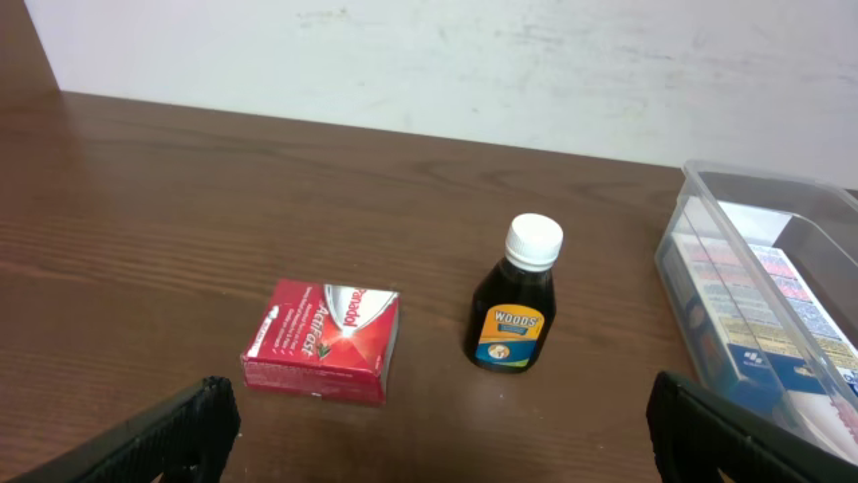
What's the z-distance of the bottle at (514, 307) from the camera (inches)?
10.3 inches

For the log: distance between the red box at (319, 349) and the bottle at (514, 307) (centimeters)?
11.9 centimeters

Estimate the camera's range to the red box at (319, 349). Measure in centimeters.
26.1 centimeters

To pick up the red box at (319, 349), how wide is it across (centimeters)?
8.3 centimeters

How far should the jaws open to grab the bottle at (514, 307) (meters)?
0.046 meters

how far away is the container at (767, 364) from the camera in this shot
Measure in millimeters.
273 millimeters

